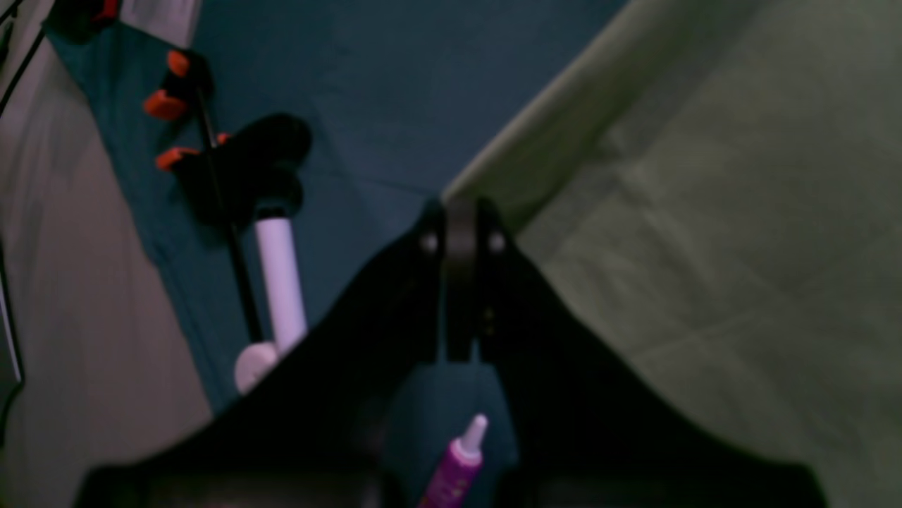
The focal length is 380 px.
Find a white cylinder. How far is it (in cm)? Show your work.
Location: (273, 228)
Edges: (266, 288), (300, 282)
Apparent size = sqrt((300 - 266)**2 + (288 - 282)**2) = 35 px
True size ~ 1.6 cm
Depth = focal length * true size / apparent size = 380 * 1.6 / 35 = 17.4 cm
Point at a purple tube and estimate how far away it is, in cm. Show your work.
Location: (455, 473)
Edges: (442, 457), (476, 474)
Apparent size = sqrt((476 - 442)**2 + (474 - 457)**2) = 38 px
True size ~ 1.6 cm
Depth = focal length * true size / apparent size = 380 * 1.6 / 38 = 16.0 cm
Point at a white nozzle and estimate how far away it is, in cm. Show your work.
Location: (471, 439)
Edges: (468, 454), (478, 414)
Apparent size = sqrt((478 - 468)**2 + (454 - 414)**2) = 41 px
True size ~ 1.6 cm
Depth = focal length * true size / apparent size = 380 * 1.6 / 41 = 14.8 cm
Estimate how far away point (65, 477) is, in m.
0.350
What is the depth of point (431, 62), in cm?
16.8
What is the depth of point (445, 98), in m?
0.165
